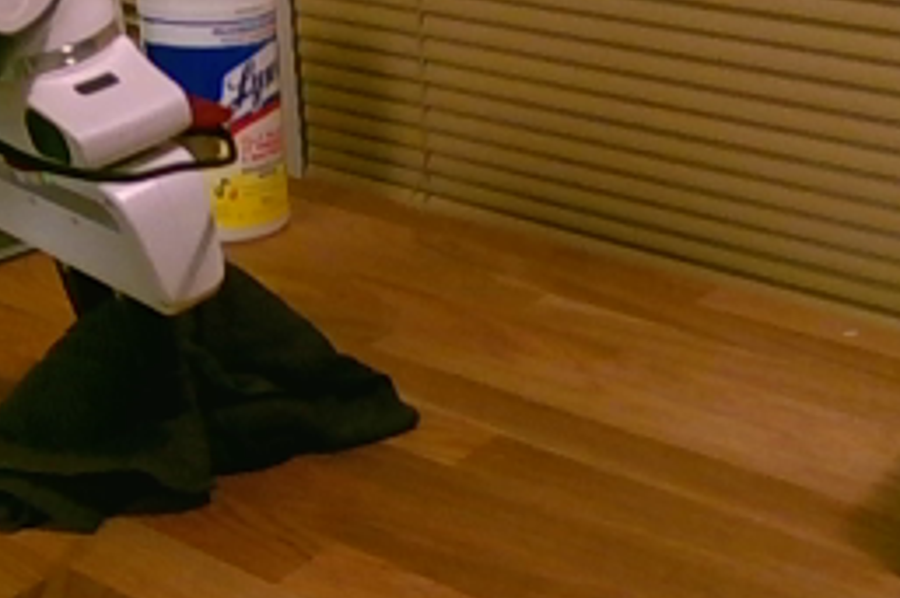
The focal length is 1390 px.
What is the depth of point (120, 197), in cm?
65.3
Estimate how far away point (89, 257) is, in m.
0.72
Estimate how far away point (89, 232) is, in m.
0.71
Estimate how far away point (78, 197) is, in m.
0.70
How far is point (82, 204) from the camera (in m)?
0.70
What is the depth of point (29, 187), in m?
0.74
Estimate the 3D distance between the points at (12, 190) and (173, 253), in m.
0.14
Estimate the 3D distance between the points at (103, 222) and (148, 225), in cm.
4.1
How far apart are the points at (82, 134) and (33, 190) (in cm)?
11.3
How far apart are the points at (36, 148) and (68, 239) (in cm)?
7.8
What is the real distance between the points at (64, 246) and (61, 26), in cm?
12.7
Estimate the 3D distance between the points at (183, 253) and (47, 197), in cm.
10.3
